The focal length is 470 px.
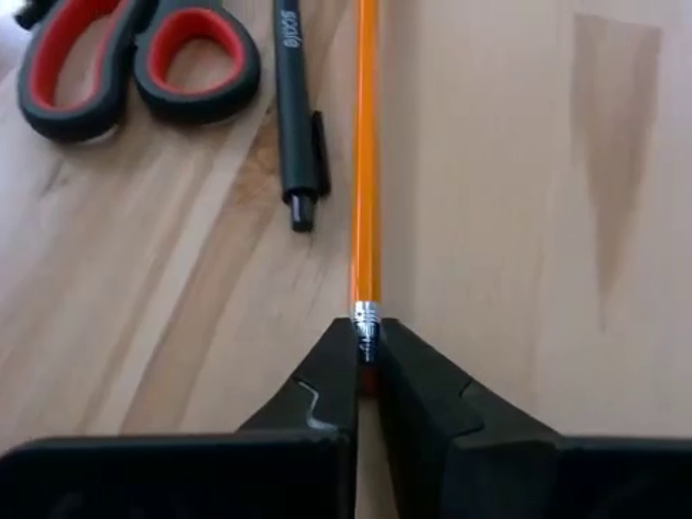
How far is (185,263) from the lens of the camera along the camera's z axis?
11.7cm

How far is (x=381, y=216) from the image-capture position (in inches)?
4.95

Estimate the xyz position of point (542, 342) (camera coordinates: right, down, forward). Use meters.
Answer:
(0.047, 0.020, 0.112)

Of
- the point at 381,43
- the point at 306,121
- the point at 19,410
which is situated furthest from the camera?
the point at 381,43

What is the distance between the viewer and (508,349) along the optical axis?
0.364ft

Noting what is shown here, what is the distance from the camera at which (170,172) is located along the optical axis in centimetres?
13.0

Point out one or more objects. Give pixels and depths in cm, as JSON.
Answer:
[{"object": "orange-handled scissors", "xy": [130, 65], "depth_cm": 13.9}, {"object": "black pen", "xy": [296, 117], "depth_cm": 12.7}]

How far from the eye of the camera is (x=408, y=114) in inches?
5.63

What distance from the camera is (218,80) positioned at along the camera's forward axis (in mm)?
146

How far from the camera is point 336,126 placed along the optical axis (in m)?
0.14

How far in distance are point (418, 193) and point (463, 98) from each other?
40 mm

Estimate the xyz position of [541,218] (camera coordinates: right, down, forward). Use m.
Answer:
(0.053, -0.011, 0.129)

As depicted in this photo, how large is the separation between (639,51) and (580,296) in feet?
0.33

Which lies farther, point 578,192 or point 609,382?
point 578,192

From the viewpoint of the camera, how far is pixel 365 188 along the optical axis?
0.12 metres

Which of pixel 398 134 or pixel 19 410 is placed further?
pixel 398 134

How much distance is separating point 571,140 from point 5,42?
0.605ft

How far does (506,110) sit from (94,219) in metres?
0.12
